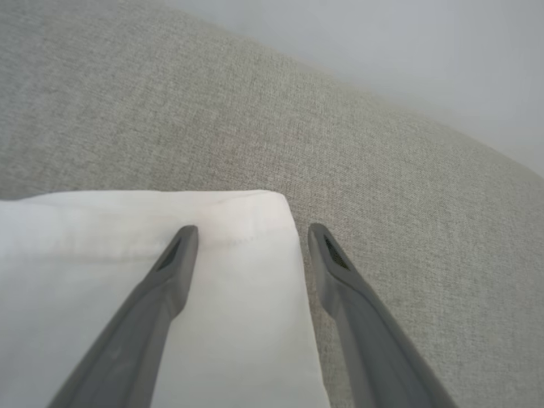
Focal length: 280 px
### how far away is the white sleeve near [68, 284] from the camera in this shot
(Unit: meters)
0.082 m

### I want to know how far the point at [94, 115] is from the camera. (Unit: meters)
0.105 m

### From the camera, how far is the point at [122, 113]? (Unit: meters)
0.110 m

### Tell me the distance between the camera and the point at [326, 348]. (Unit: meters)
0.101 m

